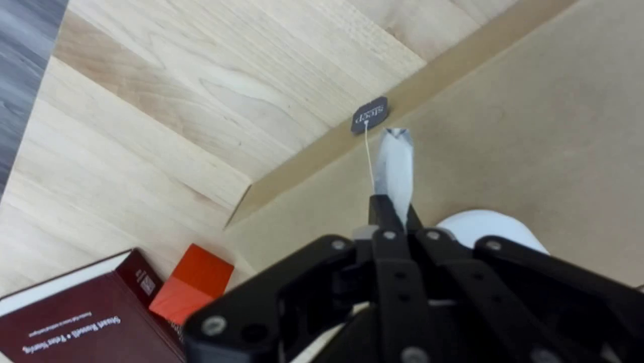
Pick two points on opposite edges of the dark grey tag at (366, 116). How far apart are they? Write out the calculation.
Physical span ~ 3.3 cm
Opposite edges: (350, 126), (389, 105)
Span in the image = sqrt((389 - 350)**2 + (126 - 105)**2) = 44 px
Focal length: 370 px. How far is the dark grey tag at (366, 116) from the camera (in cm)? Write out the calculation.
Distance = focal length * physical span / span in the image = 370 * 3.3 / 44 = 27.8 cm
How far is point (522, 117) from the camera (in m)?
0.216
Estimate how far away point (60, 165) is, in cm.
34.6
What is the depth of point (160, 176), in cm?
34.5
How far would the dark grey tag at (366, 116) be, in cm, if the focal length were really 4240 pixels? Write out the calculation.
Distance = focal length * physical span / span in the image = 4240 * 3.3 / 44 = 318.0 cm
